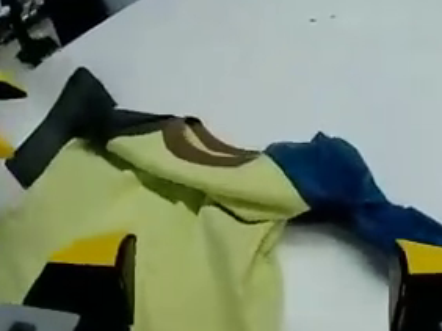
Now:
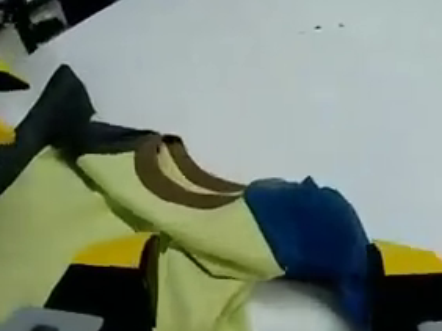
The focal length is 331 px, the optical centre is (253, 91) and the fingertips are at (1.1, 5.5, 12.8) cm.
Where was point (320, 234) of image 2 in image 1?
[335, 174]
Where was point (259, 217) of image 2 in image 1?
[283, 165]
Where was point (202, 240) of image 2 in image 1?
[236, 190]
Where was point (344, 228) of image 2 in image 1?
[353, 168]
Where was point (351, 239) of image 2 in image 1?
[360, 173]
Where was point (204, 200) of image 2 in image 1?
[231, 160]
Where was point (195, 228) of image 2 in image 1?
[227, 182]
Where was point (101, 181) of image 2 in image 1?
[133, 158]
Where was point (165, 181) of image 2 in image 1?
[194, 150]
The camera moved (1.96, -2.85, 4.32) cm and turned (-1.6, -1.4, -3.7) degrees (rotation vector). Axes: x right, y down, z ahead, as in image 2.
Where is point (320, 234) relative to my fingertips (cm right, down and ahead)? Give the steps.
Match in image 1: (335, 174)
Lens distortion: too large to triangulate
Estimated depth ≈ 16.8 cm
Right of the camera ≈ 3.7 cm
Down from the camera ≈ 7.9 cm
Offset = (right, down, depth) - fingertips = (3.7, 7.9, 16.8) - (1.1, 5.5, 12.8) = (2.6, 2.4, 4.0) cm
Between the fingers? no
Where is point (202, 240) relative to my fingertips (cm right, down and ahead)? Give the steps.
Match in image 1: (236, 190)
Lens distortion: too large to triangulate
Estimated depth ≈ 18.6 cm
Right of the camera ≈ -3.1 cm
Down from the camera ≈ 9.1 cm
Offset = (right, down, depth) - fingertips = (-3.1, 9.1, 18.6) - (1.1, 5.5, 12.8) = (-4.2, 3.6, 5.8) cm
Between the fingers? no
